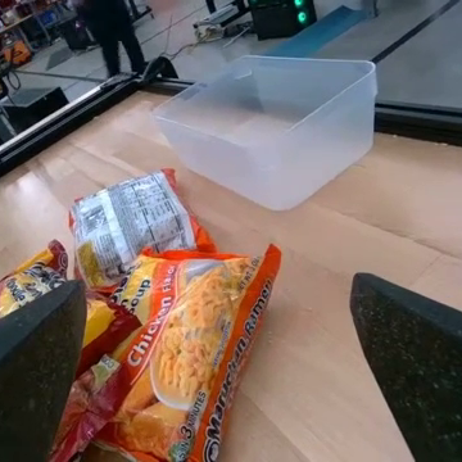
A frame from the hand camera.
lateral gap from the fingertips to the orange packet located at column 185, row 339 (inches; count right as positive) = -0.2
end effector approach offset of the orange packet located at column 185, row 339 (inches) = 3.4
Up or down in image to aim the fingers at the orange packet located at column 185, row 339 = down
